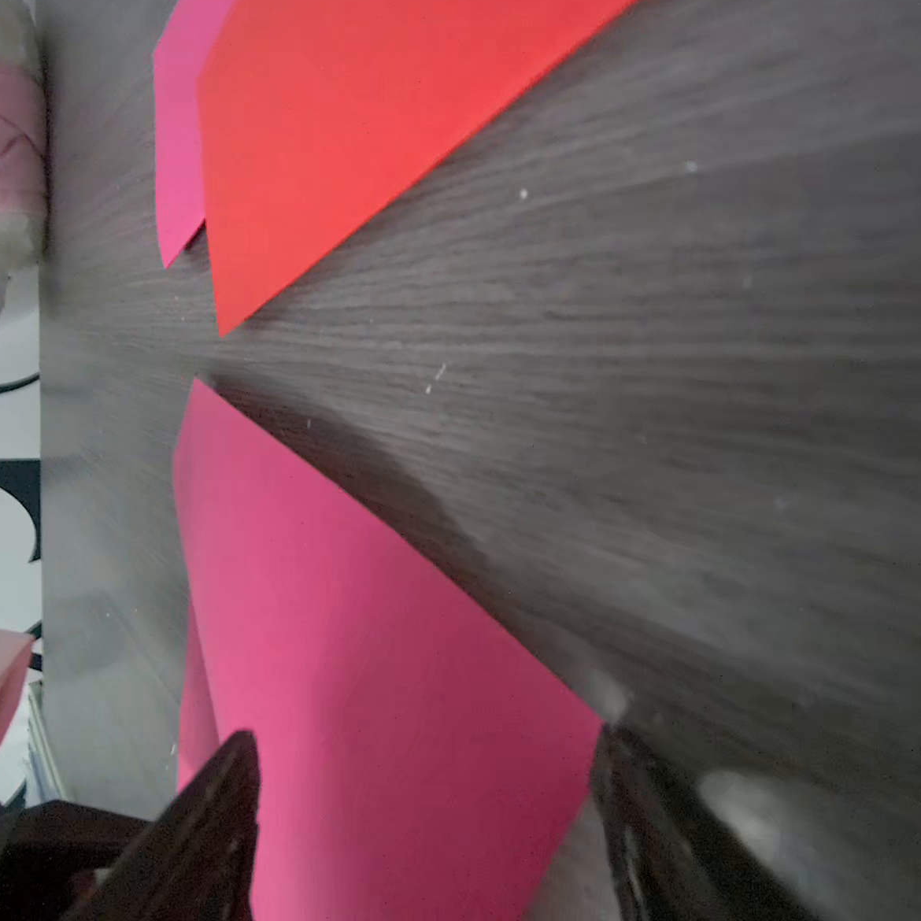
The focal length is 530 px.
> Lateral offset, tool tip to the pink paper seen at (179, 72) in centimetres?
left 11.4
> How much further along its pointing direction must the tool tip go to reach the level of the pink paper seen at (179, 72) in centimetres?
20.4
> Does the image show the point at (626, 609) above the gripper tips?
yes
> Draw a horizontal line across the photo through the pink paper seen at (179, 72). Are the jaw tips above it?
no
